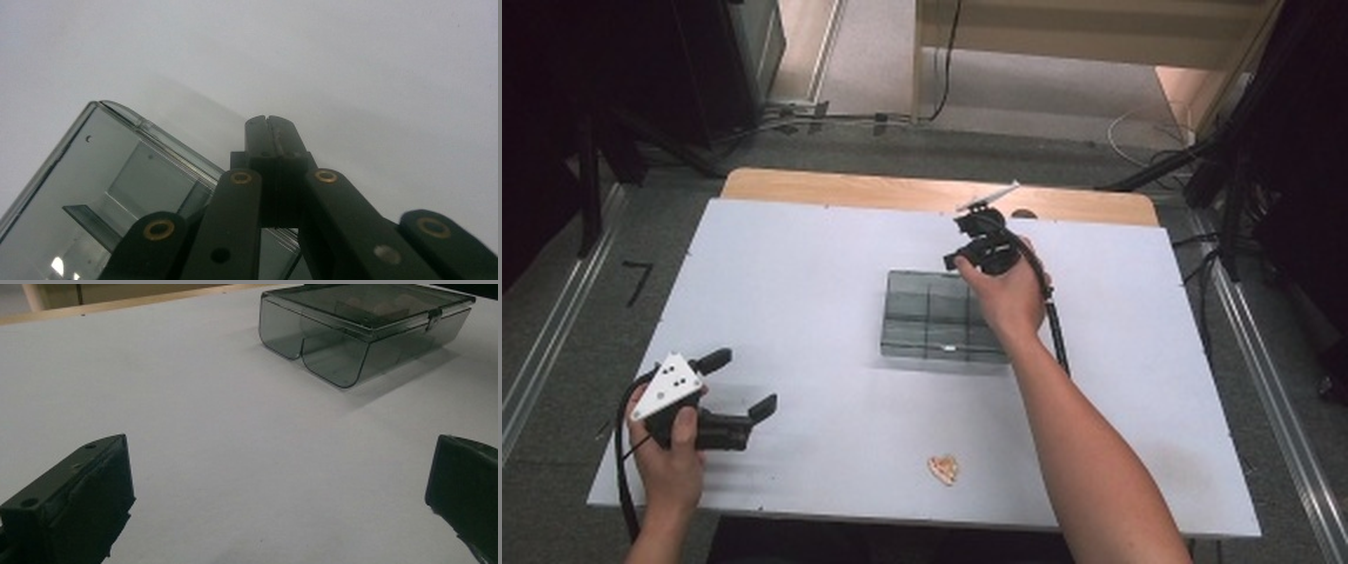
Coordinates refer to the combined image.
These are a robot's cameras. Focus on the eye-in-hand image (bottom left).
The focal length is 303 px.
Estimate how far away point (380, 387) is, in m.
0.261
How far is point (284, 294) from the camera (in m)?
0.278
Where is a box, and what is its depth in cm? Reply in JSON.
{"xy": [363, 328], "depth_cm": 21.9}
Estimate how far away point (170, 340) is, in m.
0.317
